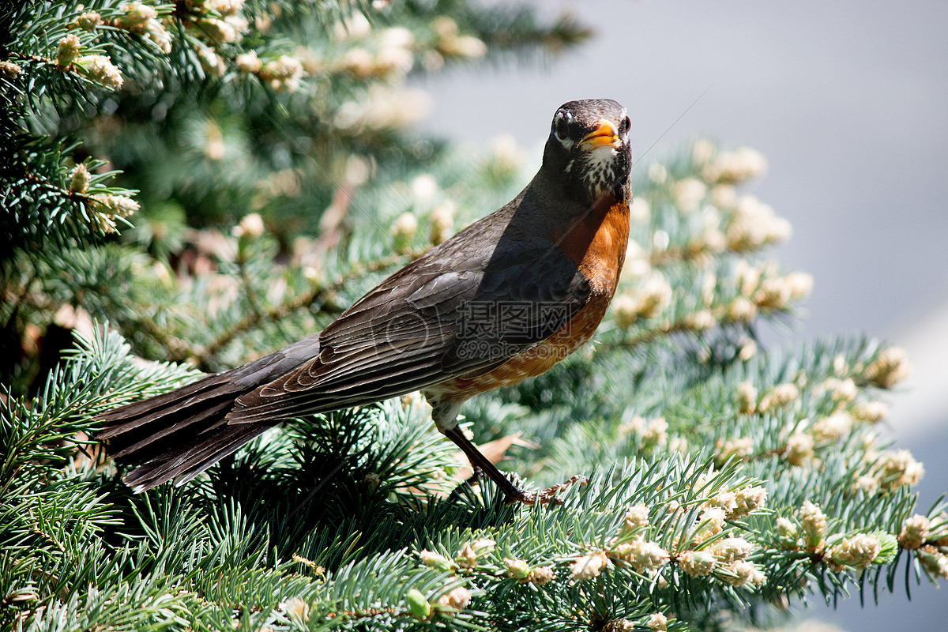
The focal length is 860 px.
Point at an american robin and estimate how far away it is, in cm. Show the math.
Location: (427, 319)
Edges: (132, 486), (629, 202)
Size in pixels = √((629 − 132)² + (486 − 202)²) = 572 px
Actual size ≈ 21.0 cm
Distance from the camera = focal length × actual size ÷ size in pixels = 860 × 21.0 ÷ 572 = 31.6 cm
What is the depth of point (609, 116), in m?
0.310
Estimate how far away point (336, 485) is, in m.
0.275
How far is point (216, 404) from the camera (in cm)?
29.4
